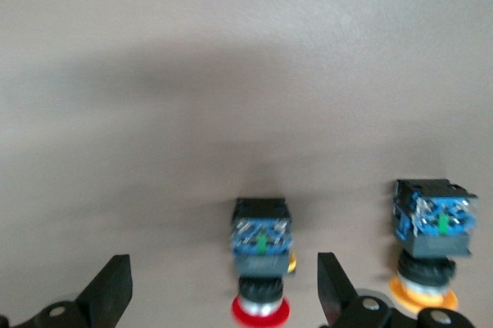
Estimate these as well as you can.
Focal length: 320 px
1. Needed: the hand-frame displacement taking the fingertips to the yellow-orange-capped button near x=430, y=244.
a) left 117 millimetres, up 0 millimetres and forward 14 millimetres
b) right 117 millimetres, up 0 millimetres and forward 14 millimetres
b
